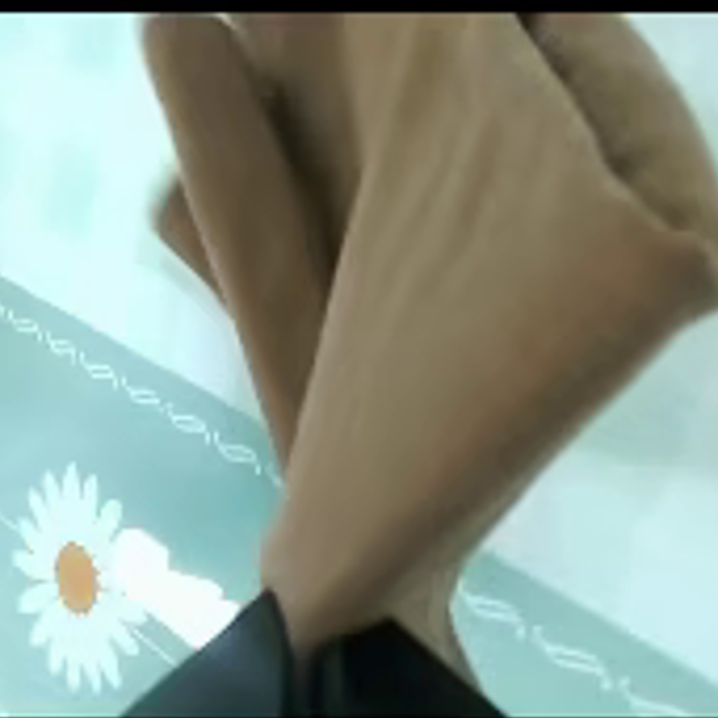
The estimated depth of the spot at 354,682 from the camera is 0.146m.
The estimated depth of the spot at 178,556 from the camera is 0.451m.
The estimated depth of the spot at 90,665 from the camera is 0.507m.
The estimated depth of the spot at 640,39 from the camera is 0.289m.
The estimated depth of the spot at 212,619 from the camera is 0.437m.
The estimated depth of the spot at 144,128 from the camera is 0.438m.
